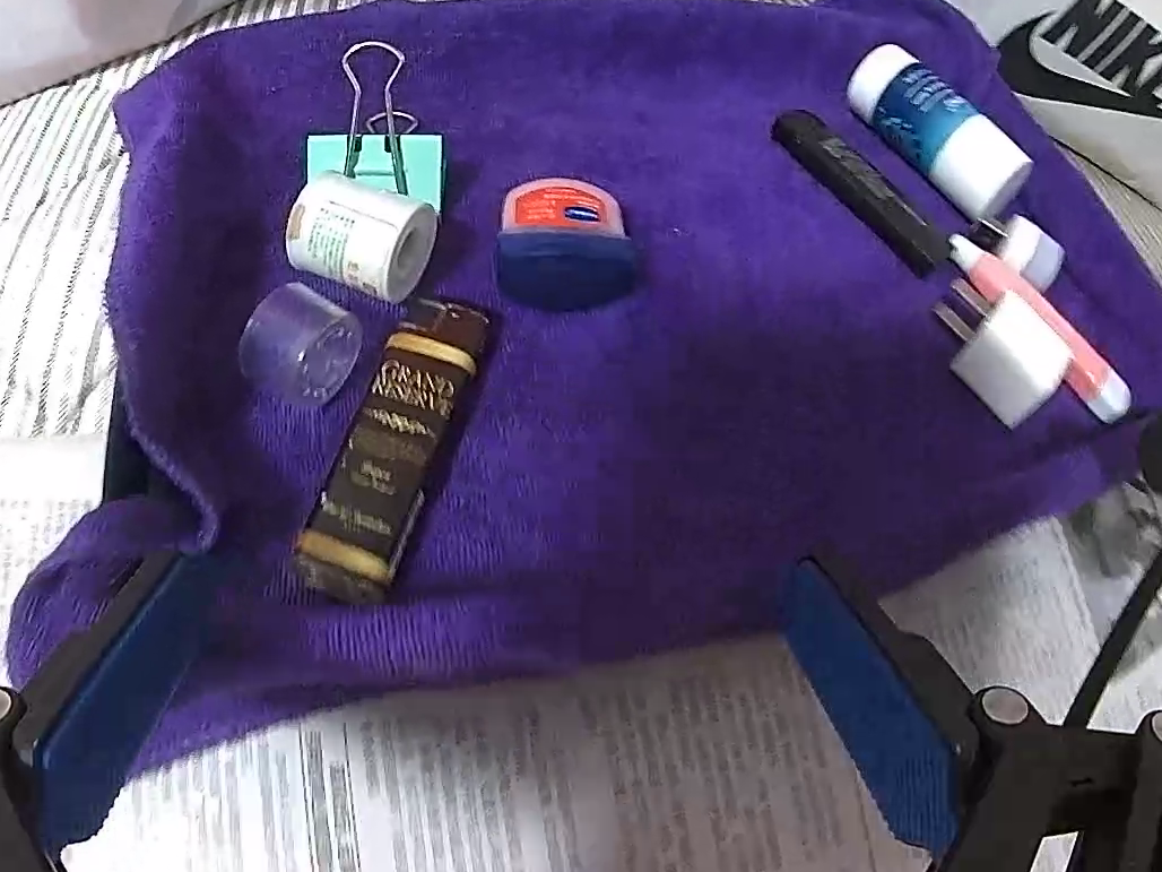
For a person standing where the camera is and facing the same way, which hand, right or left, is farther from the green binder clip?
Right.
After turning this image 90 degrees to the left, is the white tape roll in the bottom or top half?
Bottom.
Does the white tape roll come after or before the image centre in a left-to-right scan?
Before.
